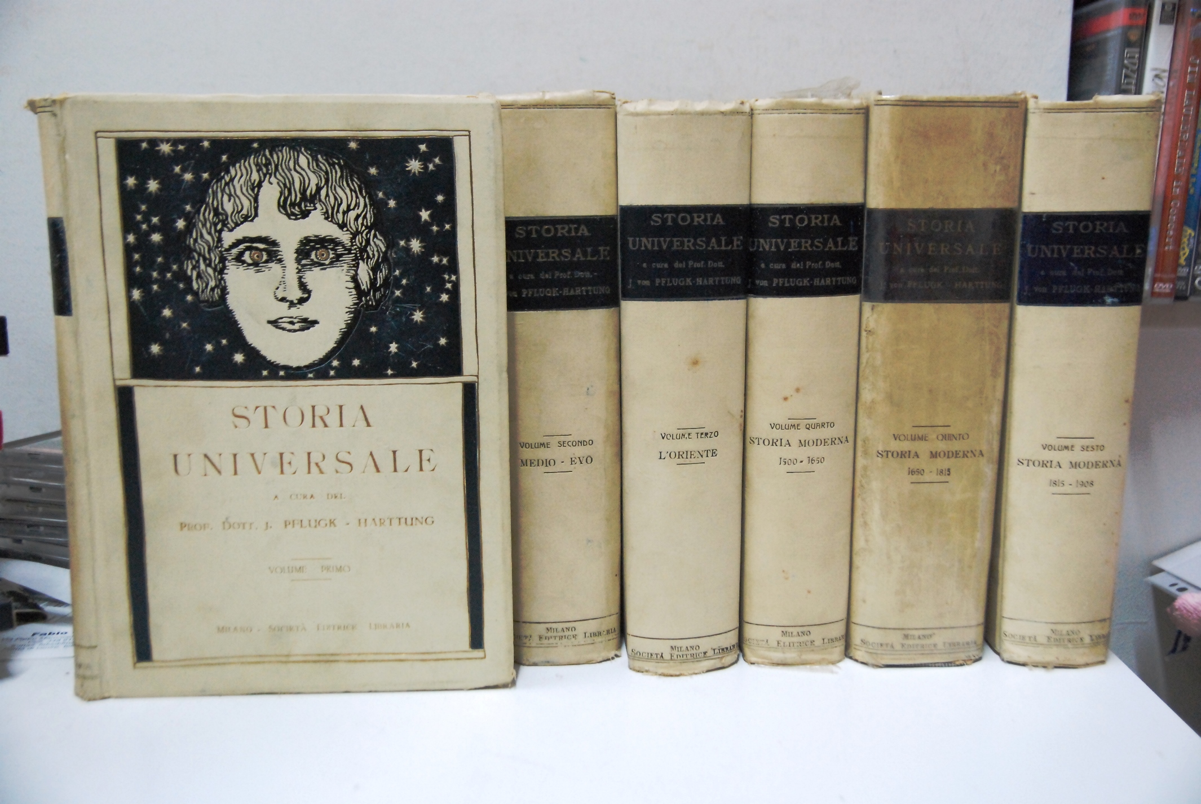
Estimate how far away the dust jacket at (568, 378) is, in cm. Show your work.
Edge pixels: (557, 92), (568, 664)
True size ≈ 32.8 cm
Size in the image = √((568 - 557)² + (664 - 92)²) = 572 px
Focal length ≈ 1300 px
Depth = focal length × true size / size in the image = 1300 × 32.8 / 572 = 74.5 cm
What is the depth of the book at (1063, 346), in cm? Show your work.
Edge pixels: (1095, 98), (1041, 666)
True size ≈ 32.5 cm
Size in the image = √((1095 - 1041)² + (666 - 98)²) = 571 px
Depth = focal length × true size / size in the image = 1300 × 32.5 / 571 = 74.0 cm
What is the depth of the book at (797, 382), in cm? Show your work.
Edge pixels: (808, 100), (797, 664)
True size ≈ 32.3 cm
Size in the image = √((808 - 797)² + (664 - 100)²) = 564 px
Depth = focal length × true size / size in the image = 1300 × 32.3 / 564 = 74.5 cm
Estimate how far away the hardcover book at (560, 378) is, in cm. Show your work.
Edge pixels: (557, 93), (568, 662)
True size ≈ 32.6 cm
Size in the image = √((568 - 557)² + (662 - 93)²) = 569 px
Depth = focal length × true size / size in the image = 1300 × 32.6 / 569 = 74.5 cm
